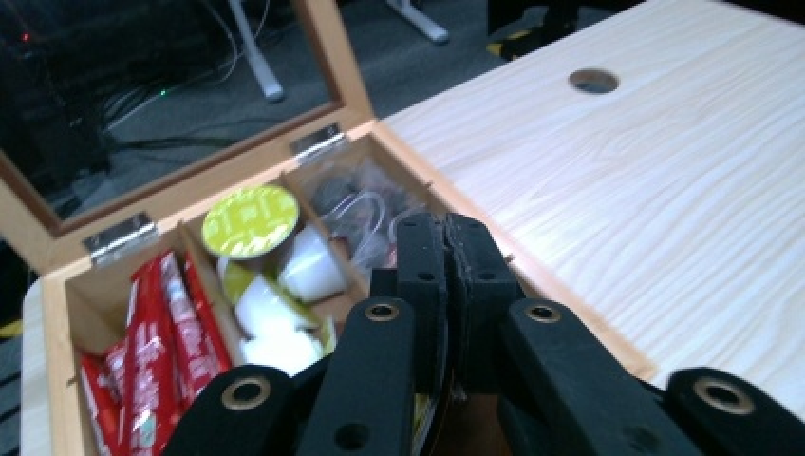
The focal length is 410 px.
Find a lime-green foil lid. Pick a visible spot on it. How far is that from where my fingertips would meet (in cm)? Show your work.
Where the fingertips would meet: at (437, 255), depth ≈ 11.4 cm
Lime-green foil lid: at (249, 223), depth ≈ 22.7 cm
Ahead = object depth − fingertip depth = 22.7 − 11.4 = 11.3 cm
Right of the fingertips ≈ -9.4 cm
Down from the fingertips ≈ -1.0 cm
Straight-line distance = √(ahead² + right² + down²) = √(11.3² + (-9.4)² + (-1.0)²) = 14.7 cm
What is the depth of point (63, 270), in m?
0.24
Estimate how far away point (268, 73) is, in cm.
160.2
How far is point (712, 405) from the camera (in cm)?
5.6
